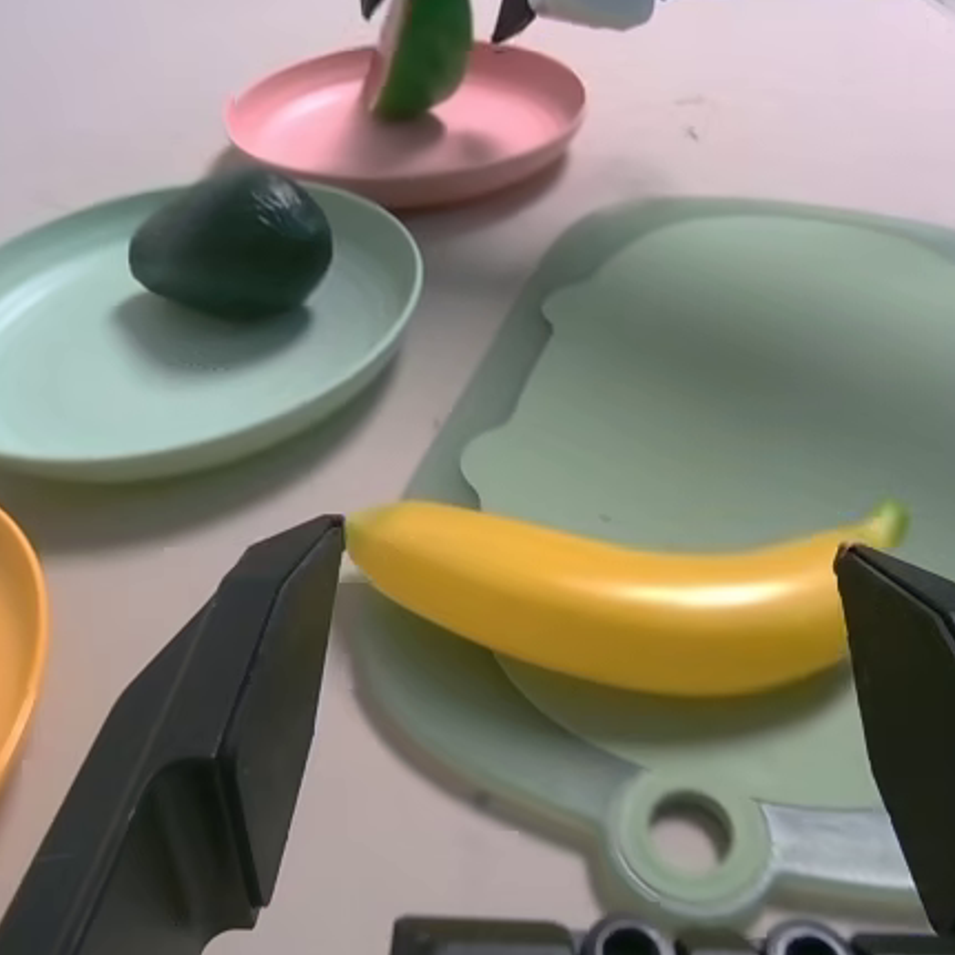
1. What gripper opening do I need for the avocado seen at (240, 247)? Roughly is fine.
I'd put it at 5 centimetres.
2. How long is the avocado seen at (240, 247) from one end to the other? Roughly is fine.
About 8 centimetres.
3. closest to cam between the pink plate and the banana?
The banana sits closer.
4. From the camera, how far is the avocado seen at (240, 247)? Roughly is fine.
I'd estimate 33 centimetres.
